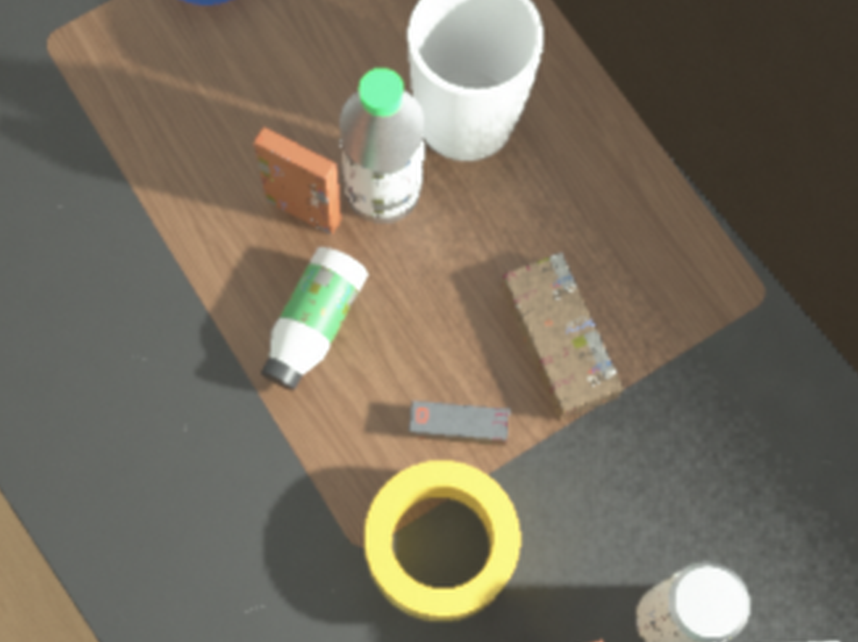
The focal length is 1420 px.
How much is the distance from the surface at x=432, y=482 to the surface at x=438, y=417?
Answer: 6.1 cm
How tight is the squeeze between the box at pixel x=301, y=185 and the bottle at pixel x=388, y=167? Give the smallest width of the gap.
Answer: 1.3 cm
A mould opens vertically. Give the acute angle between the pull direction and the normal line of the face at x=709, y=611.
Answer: 0 deg
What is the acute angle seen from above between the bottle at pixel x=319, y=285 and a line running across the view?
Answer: 64 deg
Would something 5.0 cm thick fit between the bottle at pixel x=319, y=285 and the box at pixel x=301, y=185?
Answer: No
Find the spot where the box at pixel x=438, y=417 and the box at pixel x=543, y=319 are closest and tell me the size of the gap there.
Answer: 3.6 cm
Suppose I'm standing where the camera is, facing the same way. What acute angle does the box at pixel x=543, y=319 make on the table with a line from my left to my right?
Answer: 68 deg
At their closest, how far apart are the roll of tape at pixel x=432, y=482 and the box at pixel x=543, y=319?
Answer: 7.9 cm
